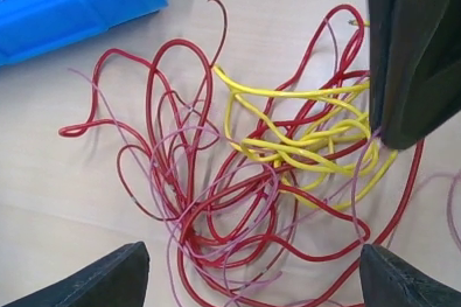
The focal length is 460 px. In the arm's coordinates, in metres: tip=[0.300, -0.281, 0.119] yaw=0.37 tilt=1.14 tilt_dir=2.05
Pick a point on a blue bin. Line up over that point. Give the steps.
Blue bin: pixel (65, 2)
Where the gripper would land: (303, 277)
Gap right in the image: about -0.121 m
Gap up in the image: about 0.149 m
Image right, in the arm's axes = (cos(yaw), sin(yaw)) = (cos(0.37), sin(0.37)) = (0.932, 0.362)
Image up, in the arm's axes = (-sin(yaw), cos(yaw)) = (-0.362, 0.932)
Move = gap right * image right + gap up * image up = -0.121 * (0.932, 0.362) + 0.149 * (-0.362, 0.932) = (-0.167, 0.095) m
New position = tip + move = (0.300, -0.281) + (-0.167, 0.095) = (0.133, -0.186) m
Length of the move = sqrt((-0.167)^2 + 0.095^2) = 0.192 m
Lined up before the move (within 0.02 m)? 0.192 >= 0.02, so no
